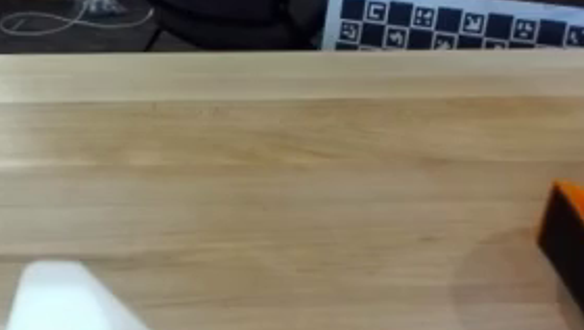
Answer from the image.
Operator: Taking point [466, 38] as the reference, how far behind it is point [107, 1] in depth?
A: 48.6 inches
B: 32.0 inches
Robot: A
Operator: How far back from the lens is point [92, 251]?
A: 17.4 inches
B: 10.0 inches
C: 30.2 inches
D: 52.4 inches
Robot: A
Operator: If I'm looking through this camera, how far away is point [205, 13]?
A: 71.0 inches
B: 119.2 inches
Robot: A
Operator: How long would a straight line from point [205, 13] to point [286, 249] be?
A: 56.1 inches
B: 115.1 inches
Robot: A
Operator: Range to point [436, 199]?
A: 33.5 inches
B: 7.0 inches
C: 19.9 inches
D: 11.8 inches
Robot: C
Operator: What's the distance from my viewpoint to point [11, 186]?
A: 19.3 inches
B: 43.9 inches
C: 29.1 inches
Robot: A
